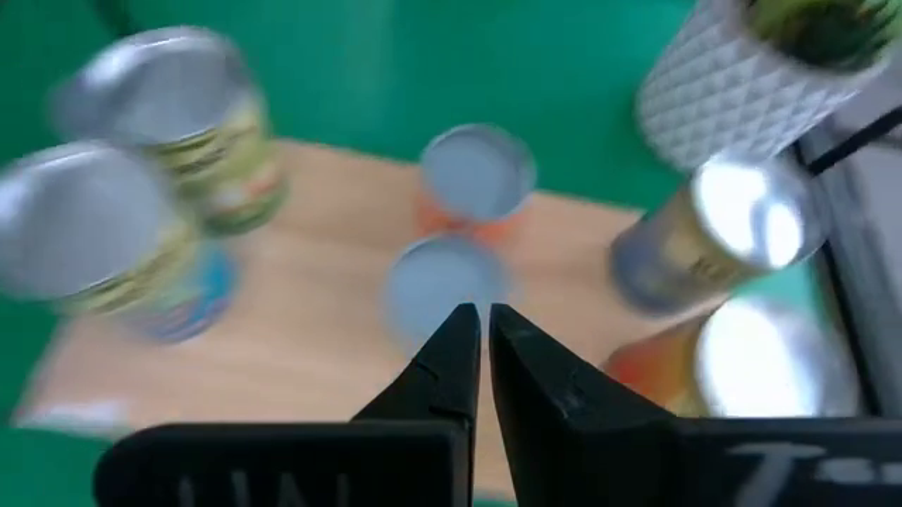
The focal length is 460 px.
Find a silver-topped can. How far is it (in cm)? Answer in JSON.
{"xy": [737, 226], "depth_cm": 22.6}
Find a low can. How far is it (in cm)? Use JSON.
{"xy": [107, 254], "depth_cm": 17.8}
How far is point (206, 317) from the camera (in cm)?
24.8
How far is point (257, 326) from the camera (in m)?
0.27
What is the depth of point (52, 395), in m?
0.24
